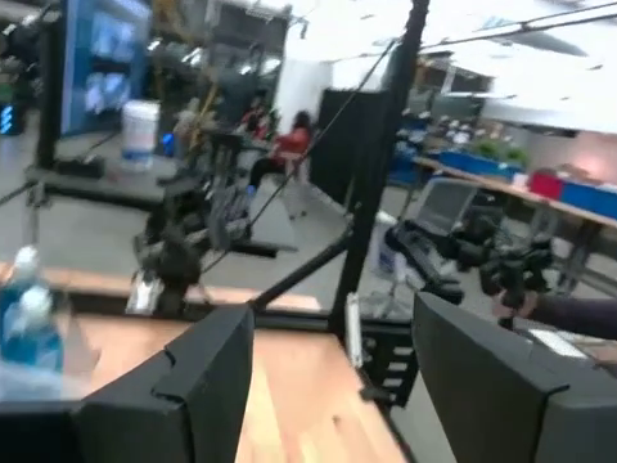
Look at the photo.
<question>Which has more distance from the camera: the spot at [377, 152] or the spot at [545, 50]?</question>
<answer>the spot at [545, 50]</answer>
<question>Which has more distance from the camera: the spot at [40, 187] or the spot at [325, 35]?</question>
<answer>the spot at [325, 35]</answer>
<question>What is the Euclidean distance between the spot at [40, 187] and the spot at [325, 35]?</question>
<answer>15.7 feet</answer>
